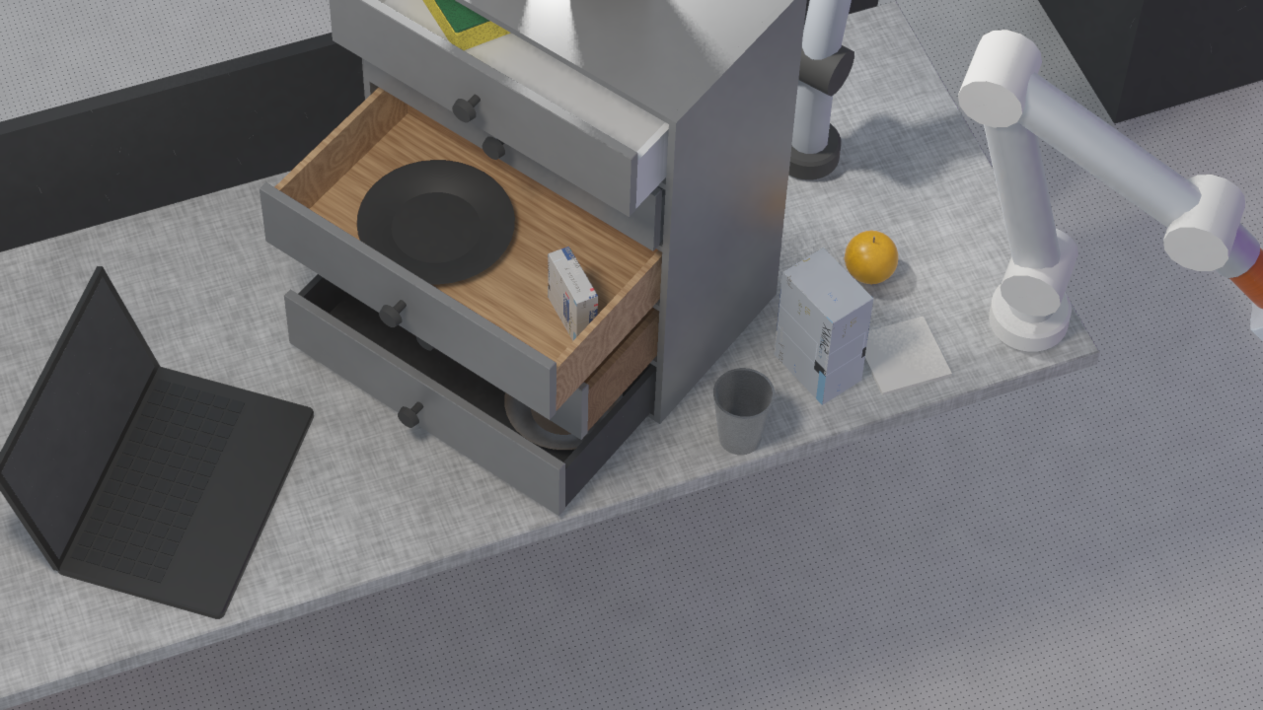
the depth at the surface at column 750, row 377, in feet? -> ~11.6 feet
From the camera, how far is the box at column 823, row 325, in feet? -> ~11.5 feet
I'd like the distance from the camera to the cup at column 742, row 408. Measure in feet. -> ~11.8 feet
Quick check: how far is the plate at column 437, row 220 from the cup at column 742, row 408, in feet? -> ~1.4 feet
